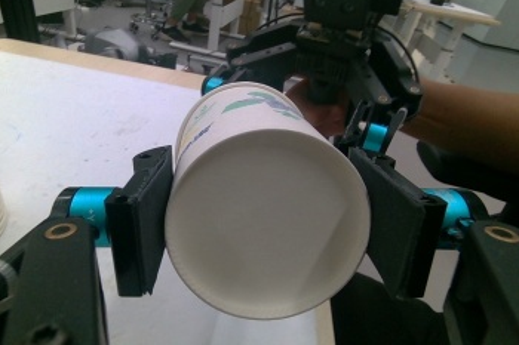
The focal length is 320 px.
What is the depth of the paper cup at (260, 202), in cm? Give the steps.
Physical size ≈ 5.2 cm
Edges: (183, 278), (325, 140)
Size in the image = √((325 − 183)² + (278 − 140)²) = 198 px
Distance = focal length × physical size ÷ size in the image = 320 × 5.2 ÷ 198 = 8.4 cm
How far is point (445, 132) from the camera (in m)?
0.30
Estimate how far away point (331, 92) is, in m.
0.24
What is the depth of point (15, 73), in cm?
45.4
